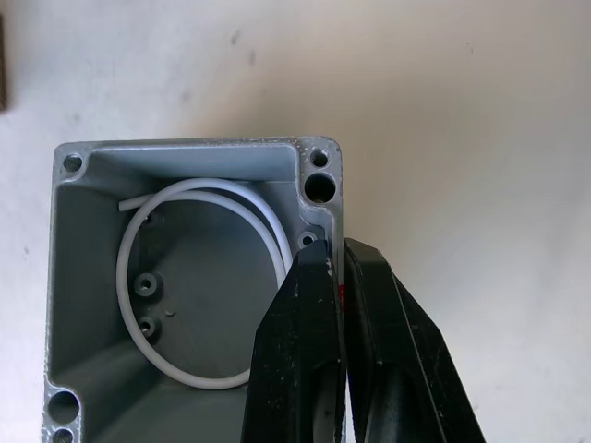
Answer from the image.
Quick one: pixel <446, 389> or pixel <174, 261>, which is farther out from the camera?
Pixel <174, 261>.
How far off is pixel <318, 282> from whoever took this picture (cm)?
7.2cm.
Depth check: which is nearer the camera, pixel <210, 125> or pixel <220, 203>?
Pixel <220, 203>.
